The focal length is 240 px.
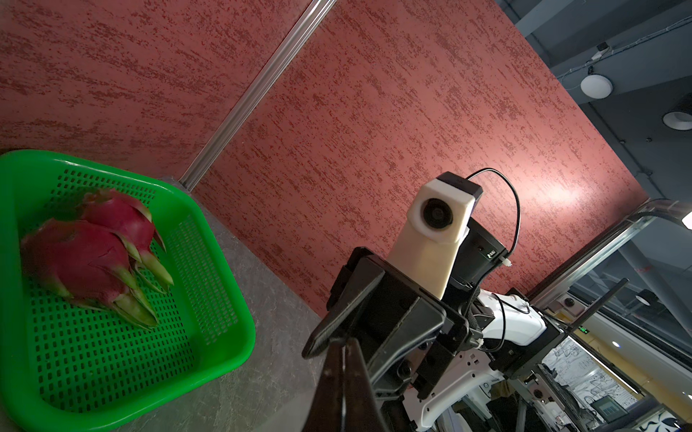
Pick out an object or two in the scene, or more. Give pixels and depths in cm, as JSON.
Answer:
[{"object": "basket", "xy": [224, 336], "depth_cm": 41.4}]

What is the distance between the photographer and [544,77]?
0.659 metres

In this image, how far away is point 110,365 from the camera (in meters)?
0.321

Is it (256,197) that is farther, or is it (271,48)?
(256,197)

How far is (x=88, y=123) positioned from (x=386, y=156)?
2.076 ft

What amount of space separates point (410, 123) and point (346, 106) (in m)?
0.191

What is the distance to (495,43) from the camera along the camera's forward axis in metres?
0.652

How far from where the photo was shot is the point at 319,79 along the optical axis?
69.8cm

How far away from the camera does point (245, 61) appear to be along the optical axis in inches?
23.08

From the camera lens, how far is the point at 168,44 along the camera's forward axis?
1.309ft

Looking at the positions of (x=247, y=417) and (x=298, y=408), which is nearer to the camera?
(x=247, y=417)

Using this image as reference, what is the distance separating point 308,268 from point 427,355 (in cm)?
65.9

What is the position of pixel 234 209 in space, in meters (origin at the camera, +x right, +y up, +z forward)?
(-0.354, 0.015, 0.787)

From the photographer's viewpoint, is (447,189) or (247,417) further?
(247,417)

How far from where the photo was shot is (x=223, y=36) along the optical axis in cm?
47.7

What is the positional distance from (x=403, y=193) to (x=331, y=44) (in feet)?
1.468

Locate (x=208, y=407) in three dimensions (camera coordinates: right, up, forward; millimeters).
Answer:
(-208, -278, 373)

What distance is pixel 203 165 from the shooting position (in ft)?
2.435
